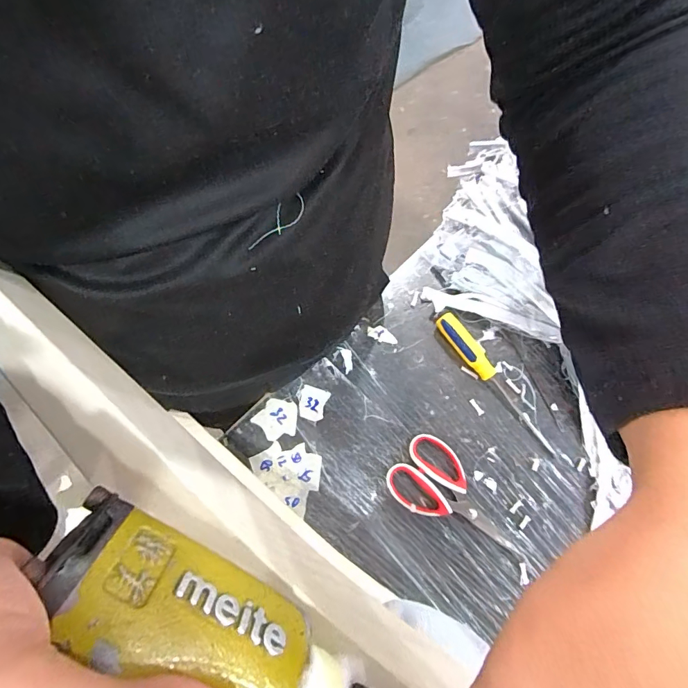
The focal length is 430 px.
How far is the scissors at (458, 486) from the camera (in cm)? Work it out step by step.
Edges: (398, 462), (516, 554)
Real span across the view ~ 20.2 cm
Apparent span = sqrt((516 - 398)**2 + (554 - 462)**2) = 150 px
Depth = focal length * real span / apparent span = 430 * 20.2 / 150 = 57.9 cm
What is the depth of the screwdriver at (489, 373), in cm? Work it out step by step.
Edges: (436, 316), (555, 453)
Real span across the view ~ 26.3 cm
Apparent span = sqrt((555 - 436)**2 + (453 - 316)**2) = 181 px
Depth = focal length * real span / apparent span = 430 * 26.3 / 181 = 62.5 cm
